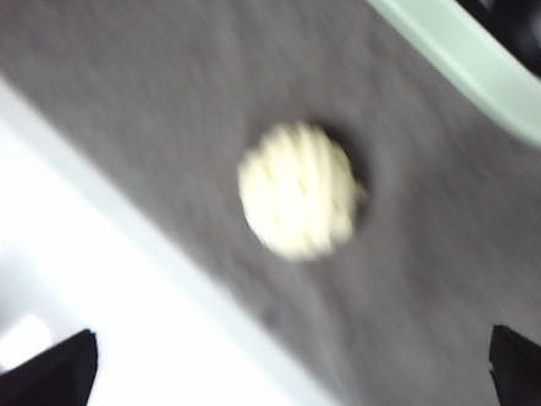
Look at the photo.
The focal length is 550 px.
- Which is closer: the surface at (71, 346), the surface at (210, 377)?
- The surface at (71, 346)
- what depth is the surface at (265, 257) at
Roughly is fine.
- 278 mm
- What depth does the camera see the surface at (374, 222) at? Roughly is fine.
- 266 mm
- Let me know the depth of the surface at (450, 287). Roughly is fine.
- 261 mm
- Depth reading at the surface at (383, 21)? Roughly is fine.
- 257 mm
- Kindly provide the distance between the surface at (450, 287) and the surface at (265, 257). Roughly is fine.
- 92 mm
